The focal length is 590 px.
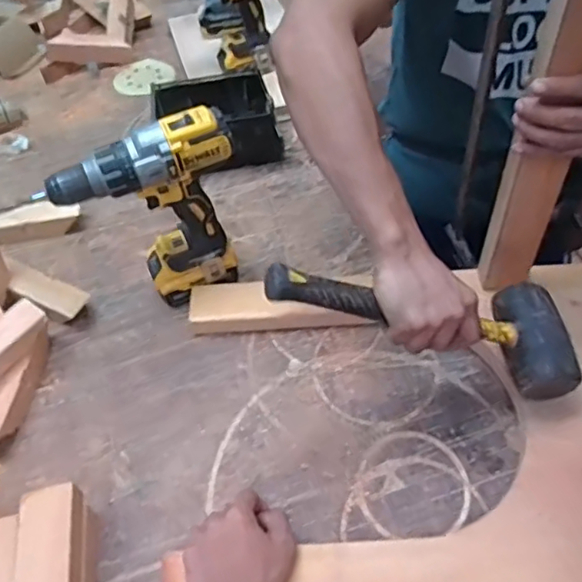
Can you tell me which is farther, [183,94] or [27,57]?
[27,57]

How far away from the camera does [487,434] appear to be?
0.67 metres

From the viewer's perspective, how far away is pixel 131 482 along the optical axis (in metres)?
0.67

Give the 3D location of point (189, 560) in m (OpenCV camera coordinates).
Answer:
(-0.092, 0.242, 0.573)

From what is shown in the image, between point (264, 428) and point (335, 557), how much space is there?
0.539 ft

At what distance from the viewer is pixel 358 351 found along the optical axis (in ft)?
2.45

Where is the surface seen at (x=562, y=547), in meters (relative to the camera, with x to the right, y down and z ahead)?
(0.252, 0.233, 0.576)

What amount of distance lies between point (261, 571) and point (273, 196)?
1.781 ft

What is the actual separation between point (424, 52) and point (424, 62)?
0.047ft

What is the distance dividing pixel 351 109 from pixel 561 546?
1.484 feet

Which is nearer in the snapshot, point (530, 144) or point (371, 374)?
point (530, 144)

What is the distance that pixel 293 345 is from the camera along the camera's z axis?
2.504 feet

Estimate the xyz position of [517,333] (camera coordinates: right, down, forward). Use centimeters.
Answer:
(23.8, 4.1, 62.6)

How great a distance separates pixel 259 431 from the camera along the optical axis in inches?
27.53

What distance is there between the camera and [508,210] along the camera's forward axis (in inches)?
25.33

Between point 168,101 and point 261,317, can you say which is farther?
point 168,101

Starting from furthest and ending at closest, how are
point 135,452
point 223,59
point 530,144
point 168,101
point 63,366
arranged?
point 223,59
point 168,101
point 63,366
point 135,452
point 530,144

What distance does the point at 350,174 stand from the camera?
56.2 centimetres

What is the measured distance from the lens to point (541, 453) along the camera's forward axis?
60.6cm

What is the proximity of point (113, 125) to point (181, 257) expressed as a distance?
41.7 centimetres

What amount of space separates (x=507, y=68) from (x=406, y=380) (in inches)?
16.51

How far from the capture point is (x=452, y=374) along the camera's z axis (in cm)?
72.3

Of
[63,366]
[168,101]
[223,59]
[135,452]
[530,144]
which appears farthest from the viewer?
[223,59]
